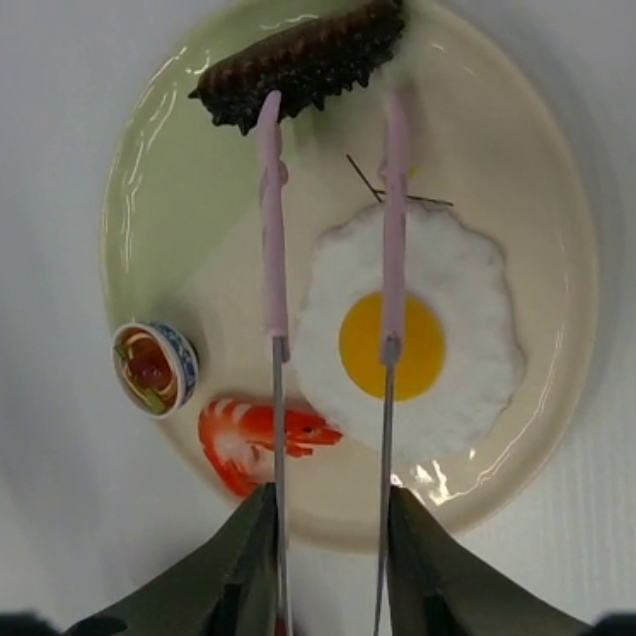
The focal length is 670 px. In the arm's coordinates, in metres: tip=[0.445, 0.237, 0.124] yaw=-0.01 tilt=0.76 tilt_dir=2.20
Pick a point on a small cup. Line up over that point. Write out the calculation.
Small cup: pixel (154, 353)
Where the gripper would land: (475, 401)
Error right in the picture ≈ -0.131 m
Error up in the picture ≈ 0.008 m
Picture right, in the arm's axes = (cos(yaw), sin(yaw)) = (cos(-0.01), sin(-0.01)) = (1.000, -0.010)
Picture up, in the arm's axes = (-sin(yaw), cos(yaw)) = (0.010, 1.000)
Move = error right · picture right + error up · picture up = -0.131 · (1.000, -0.010) + 0.008 · (0.010, 1.000) = (-0.131, 0.009) m
Goal = tip + move = (0.445, 0.237) + (-0.131, 0.009) = (0.314, 0.246) m
Distance to move = √((-0.131)² + 0.009²) = 0.131 m
Lined up already (within 0.02 m)? 0.131 ≥ 0.02, so no
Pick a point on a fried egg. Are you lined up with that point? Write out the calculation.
Fried egg: pixel (461, 367)
Where the gripper would land: (475, 401)
Error right in the picture ≈ -0.005 m
Error up in the picture ≈ 0.012 m
Picture right, in the arm's axes = (cos(yaw), sin(yaw)) = (cos(-0.01), sin(-0.01)) = (1.000, -0.010)
Picture up, in the arm's axes = (-sin(yaw), cos(yaw)) = (0.010, 1.000)
Move = error right · picture right + error up · picture up = -0.005 · (1.000, -0.010) + 0.012 · (0.010, 1.000) = (-0.005, 0.012) m
Goal = tip + move = (0.445, 0.237) + (-0.005, 0.012) = (0.440, 0.249) m
Distance to move = √((-0.005)² + 0.012²) = 0.013 m
Lined up (within 0.02 m)? 0.013 < 0.02, so yes
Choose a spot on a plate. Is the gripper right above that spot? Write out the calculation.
Plate: pixel (491, 149)
Where the gripper would land: (475, 401)
Error right in the picture ≈ 0.000 m
Error up in the picture ≈ 0.081 m
Picture right, in the arm's axes = (cos(yaw), sin(yaw)) = (cos(-0.01), sin(-0.01)) = (1.000, -0.010)
Picture up, in the arm's axes = (-sin(yaw), cos(yaw)) = (0.010, 1.000)
Move = error right · picture right + error up · picture up = 0.000 · (1.000, -0.010) + 0.081 · (0.010, 1.000) = (0.001, 0.081) m
Goal = tip + move = (0.445, 0.237) + (0.001, 0.081) = (0.446, 0.318) m
Distance to move = √(0.001² + 0.081²) = 0.081 m
Lined up (within 0.02 m)? 0.081 ≥ 0.02, so no
